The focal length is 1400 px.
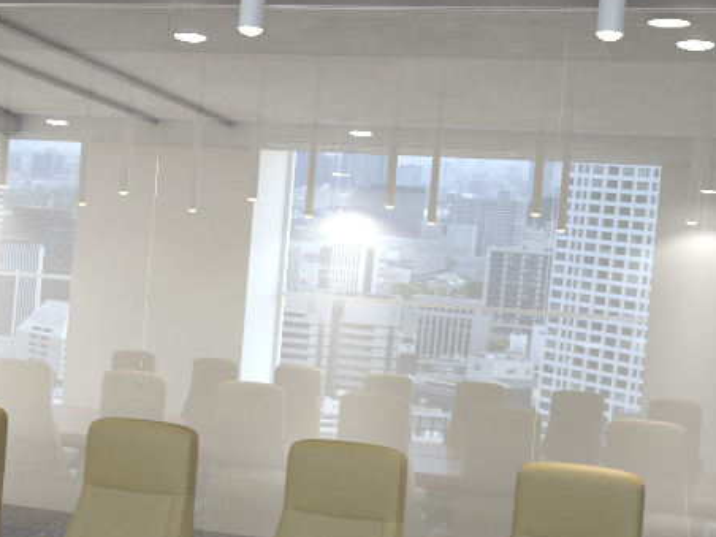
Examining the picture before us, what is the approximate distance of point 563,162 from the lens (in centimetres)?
657

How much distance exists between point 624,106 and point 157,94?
7.60 feet

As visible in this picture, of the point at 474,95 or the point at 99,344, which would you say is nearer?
the point at 474,95

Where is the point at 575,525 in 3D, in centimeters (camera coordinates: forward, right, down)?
(477, 74, 87)

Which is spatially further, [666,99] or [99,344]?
[99,344]

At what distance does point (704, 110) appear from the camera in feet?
21.0

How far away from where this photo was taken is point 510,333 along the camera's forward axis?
659 centimetres

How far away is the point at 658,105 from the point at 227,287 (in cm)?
223

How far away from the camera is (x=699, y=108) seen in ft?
21.1

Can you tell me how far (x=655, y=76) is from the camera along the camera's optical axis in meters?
6.48

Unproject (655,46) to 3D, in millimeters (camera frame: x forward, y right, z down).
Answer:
(6491, 1340, -999)

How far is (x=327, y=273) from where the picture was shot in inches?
269

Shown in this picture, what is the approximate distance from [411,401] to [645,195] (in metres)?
1.44

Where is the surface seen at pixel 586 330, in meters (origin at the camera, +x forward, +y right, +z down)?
(6.50, 1.05, 0.29)

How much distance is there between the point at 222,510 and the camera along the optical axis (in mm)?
6910

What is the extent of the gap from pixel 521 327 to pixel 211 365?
1.56m

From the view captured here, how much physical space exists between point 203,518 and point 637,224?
2544 mm

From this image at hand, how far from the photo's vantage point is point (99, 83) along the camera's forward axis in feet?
23.7

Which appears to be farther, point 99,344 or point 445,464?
point 99,344

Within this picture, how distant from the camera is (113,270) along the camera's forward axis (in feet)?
23.4

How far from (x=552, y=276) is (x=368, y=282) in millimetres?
878
